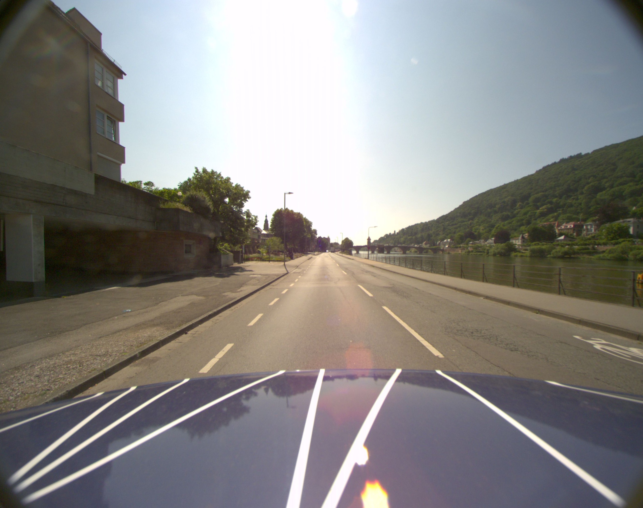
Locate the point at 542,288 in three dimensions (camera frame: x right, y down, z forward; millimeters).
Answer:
(8910, 1287, 9139)

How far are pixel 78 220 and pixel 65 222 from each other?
0.45 meters

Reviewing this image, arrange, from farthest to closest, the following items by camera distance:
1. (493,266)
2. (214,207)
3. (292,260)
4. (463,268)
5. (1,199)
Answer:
(292,260)
(214,207)
(463,268)
(493,266)
(1,199)

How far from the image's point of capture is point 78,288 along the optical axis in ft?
29.8

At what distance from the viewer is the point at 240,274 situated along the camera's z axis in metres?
15.9

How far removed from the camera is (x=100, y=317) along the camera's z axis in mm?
5641

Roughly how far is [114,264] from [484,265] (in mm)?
20104

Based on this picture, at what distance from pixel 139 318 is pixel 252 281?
731cm

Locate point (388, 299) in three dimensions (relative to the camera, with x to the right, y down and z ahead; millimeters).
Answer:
(2306, 1521, 7948)

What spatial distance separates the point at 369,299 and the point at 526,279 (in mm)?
7428

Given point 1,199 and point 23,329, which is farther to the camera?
point 1,199

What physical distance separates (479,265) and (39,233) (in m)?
18.6

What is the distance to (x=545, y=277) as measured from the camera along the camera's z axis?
8.98 m

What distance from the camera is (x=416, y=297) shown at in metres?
8.67

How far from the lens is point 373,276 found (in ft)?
53.2

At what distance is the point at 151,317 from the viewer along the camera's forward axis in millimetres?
5882

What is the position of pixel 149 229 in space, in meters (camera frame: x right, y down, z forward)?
(-9.08, -1.44, 11.85)

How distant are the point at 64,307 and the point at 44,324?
171 centimetres

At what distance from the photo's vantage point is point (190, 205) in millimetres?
15249

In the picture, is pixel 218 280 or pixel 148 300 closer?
pixel 148 300

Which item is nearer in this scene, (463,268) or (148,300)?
(148,300)

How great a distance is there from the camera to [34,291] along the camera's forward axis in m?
6.84

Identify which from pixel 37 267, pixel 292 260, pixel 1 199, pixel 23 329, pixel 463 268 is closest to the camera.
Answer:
pixel 23 329
